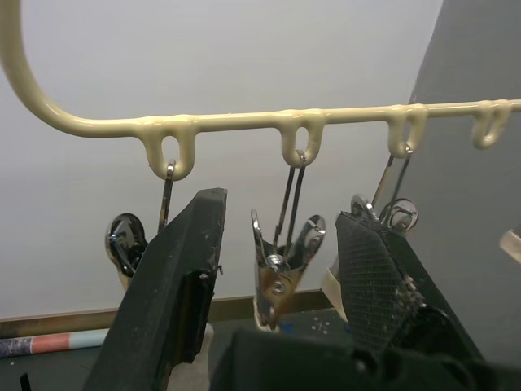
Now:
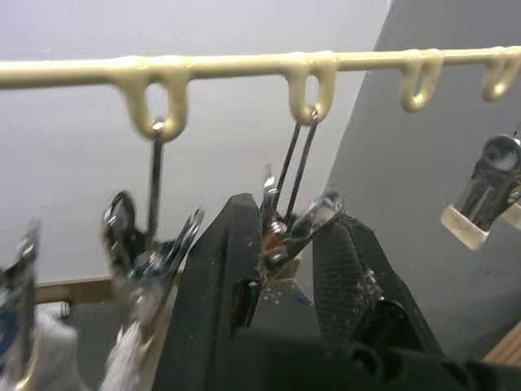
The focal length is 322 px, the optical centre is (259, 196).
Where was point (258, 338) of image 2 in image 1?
on the gripper
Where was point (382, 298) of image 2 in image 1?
on the gripper
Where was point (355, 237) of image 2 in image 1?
on the gripper
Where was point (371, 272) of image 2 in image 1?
on the gripper
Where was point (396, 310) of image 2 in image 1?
on the gripper
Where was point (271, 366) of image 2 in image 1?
on the gripper
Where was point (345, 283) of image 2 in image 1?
on the gripper
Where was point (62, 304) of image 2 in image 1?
hidden
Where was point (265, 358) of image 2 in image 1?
on the gripper
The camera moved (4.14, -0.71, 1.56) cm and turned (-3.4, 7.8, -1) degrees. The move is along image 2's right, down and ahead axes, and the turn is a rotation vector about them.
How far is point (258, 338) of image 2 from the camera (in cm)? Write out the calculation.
In image 1: it moves with the camera, so can't triangulate
Estimated depth ~ 4.7 cm
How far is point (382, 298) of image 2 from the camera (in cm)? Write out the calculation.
In image 1: it moves with the camera, so can't triangulate
Estimated depth ~ 6.3 cm
